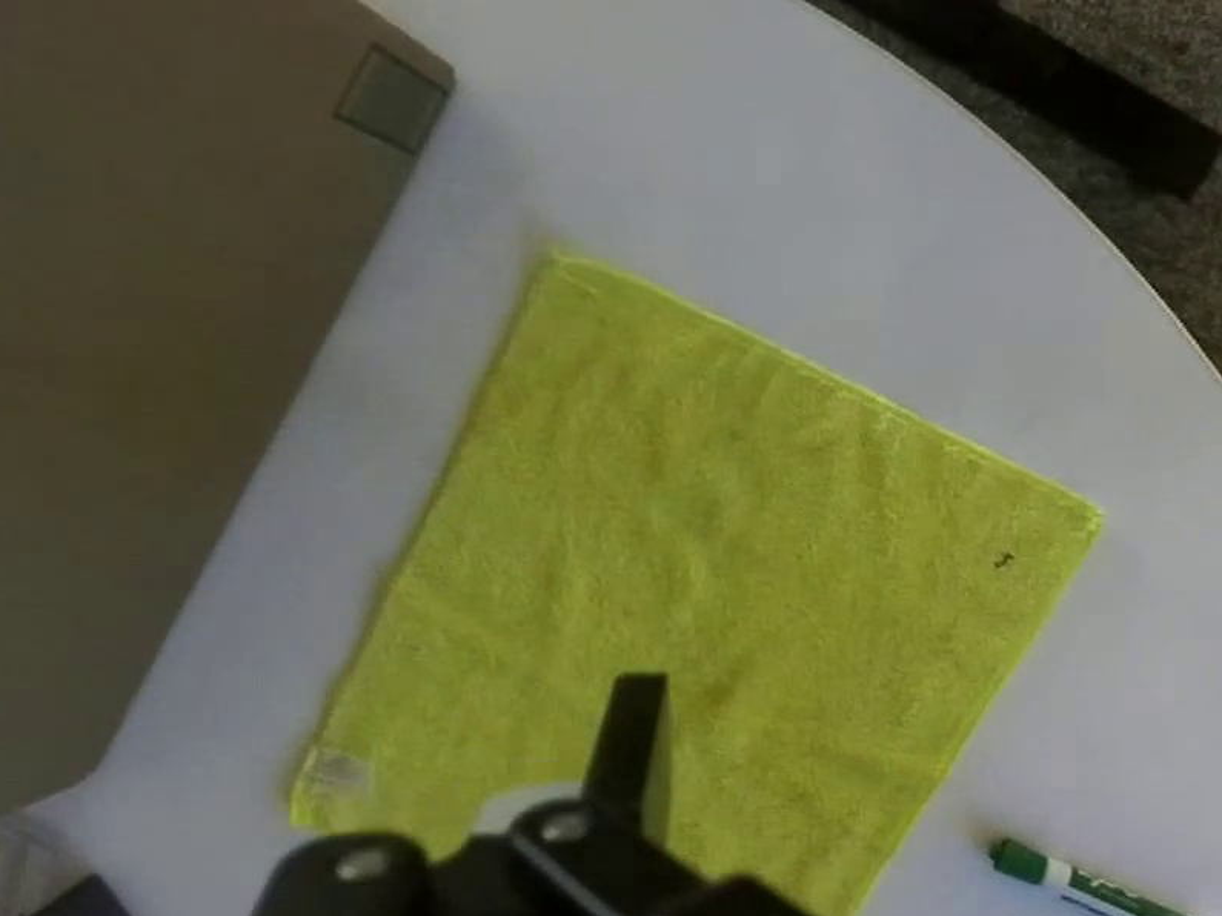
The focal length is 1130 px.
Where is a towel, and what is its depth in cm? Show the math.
Location: (757, 555)
Endpoints: (417, 527), (942, 779)
Size in the image = sqrt((942 - 417)^2 + (779 - 527)^2) = 582 px
Actual size ≈ 31.6 cm
Distance from the camera = focal length * actual size / size in the image = 1130 * 31.6 / 582 = 61.4 cm
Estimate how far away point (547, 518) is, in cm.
61.0
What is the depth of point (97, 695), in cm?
63.2
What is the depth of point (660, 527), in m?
0.595
